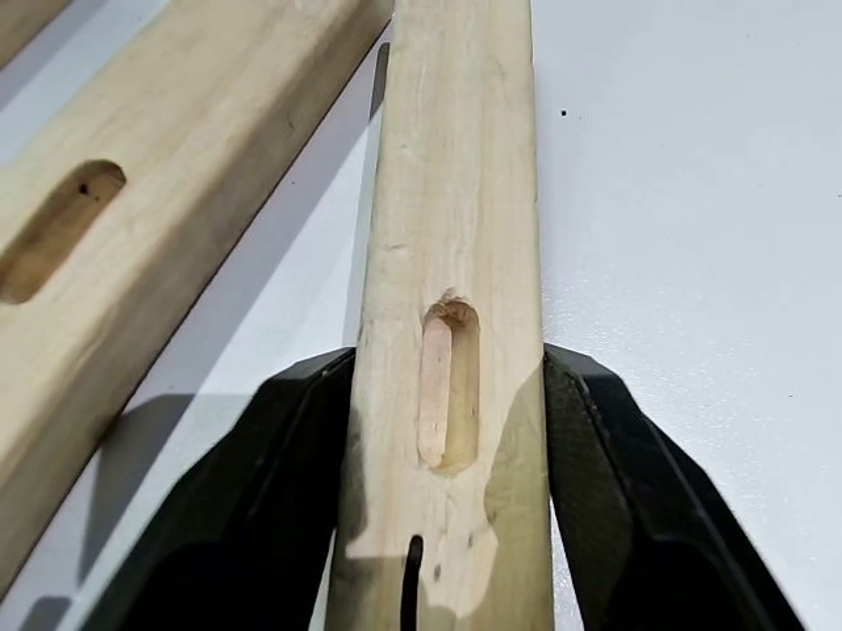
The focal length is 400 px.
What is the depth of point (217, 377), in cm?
10.9
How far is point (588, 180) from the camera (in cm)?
13.2
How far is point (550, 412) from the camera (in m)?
0.081
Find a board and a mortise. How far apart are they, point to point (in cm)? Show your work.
Board: pixel (445, 502), depth ≈ 7.3 cm
Mortise: pixel (449, 400), depth ≈ 8.5 cm
Gap across the image ≈ 1.7 cm
Depth gap = 8.5 - 7.3 = 1.2 cm
Straight-line distance = √(gap across the image² + depth gap²) = √(1.7² + 1.2²) = 2.1 cm
